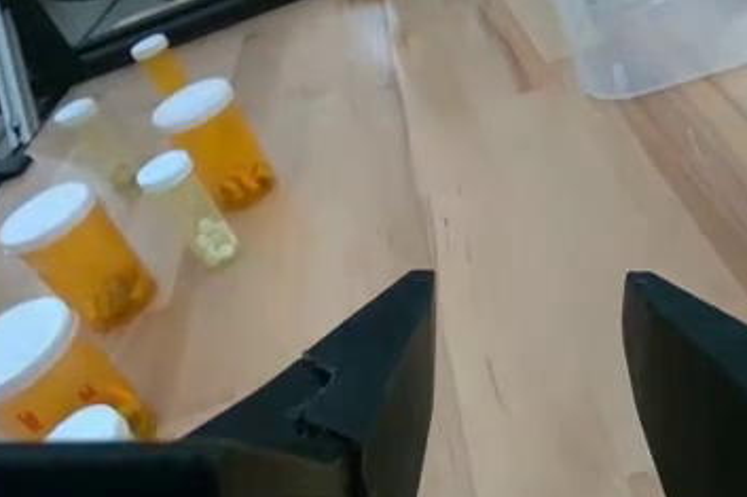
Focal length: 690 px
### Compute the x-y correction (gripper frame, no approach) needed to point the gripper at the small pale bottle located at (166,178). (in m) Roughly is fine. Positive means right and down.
[-0.16, 0.06]

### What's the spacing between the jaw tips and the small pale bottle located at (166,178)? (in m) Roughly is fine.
0.27

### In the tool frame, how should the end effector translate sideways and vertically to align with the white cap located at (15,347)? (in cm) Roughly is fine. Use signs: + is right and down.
[-17, 9]

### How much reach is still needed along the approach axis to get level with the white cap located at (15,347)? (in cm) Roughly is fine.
11

